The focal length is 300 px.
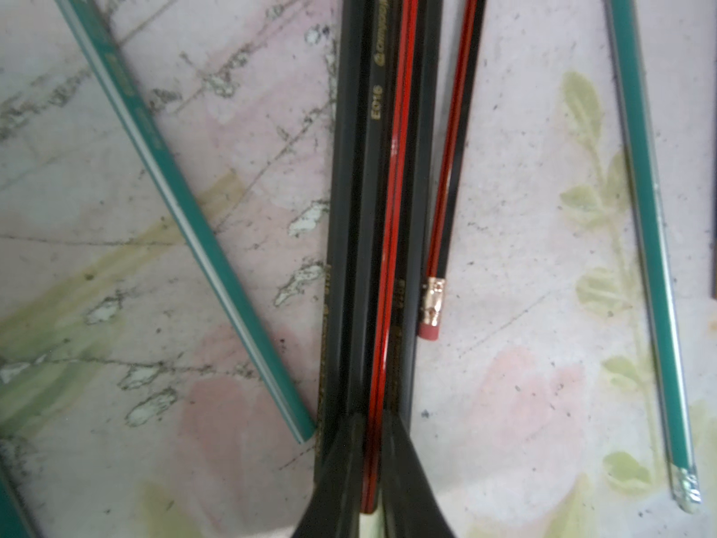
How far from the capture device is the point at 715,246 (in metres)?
0.117

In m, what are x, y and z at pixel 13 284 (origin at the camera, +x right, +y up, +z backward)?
(-0.095, -0.004, -0.088)

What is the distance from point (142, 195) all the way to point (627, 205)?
6.53 inches

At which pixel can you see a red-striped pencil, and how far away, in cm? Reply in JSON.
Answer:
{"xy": [394, 185], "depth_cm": 9.4}

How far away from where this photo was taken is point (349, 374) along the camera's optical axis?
0.097 meters

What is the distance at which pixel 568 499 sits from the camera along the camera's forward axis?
0.118 m

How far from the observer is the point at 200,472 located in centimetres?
9.9

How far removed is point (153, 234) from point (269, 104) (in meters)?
0.049

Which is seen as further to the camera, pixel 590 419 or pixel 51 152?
pixel 590 419

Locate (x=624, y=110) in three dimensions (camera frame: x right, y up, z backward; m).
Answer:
(0.097, 0.054, -0.105)

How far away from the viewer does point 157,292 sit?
0.092 metres

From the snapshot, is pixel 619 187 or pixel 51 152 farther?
pixel 619 187

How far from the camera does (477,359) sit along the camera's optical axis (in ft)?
0.353

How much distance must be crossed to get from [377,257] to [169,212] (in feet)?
0.205

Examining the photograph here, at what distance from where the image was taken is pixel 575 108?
10.4cm

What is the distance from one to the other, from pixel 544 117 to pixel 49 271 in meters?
0.161

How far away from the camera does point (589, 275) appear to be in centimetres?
11.1
